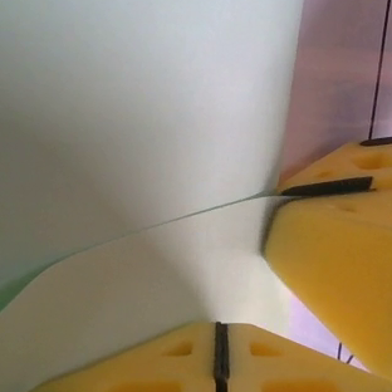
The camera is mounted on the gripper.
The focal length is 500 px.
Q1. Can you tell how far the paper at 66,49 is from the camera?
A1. 6.1 cm

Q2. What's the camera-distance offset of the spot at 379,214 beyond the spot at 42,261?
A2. 3.1 cm

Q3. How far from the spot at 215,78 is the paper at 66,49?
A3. 3.5 cm

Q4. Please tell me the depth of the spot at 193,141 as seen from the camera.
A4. 8.8 cm

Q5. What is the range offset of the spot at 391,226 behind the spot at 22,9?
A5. 3.6 cm

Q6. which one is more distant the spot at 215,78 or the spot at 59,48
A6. the spot at 215,78

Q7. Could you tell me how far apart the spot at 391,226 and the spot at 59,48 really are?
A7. 6.5 cm

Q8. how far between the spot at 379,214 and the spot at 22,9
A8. 7.4 cm

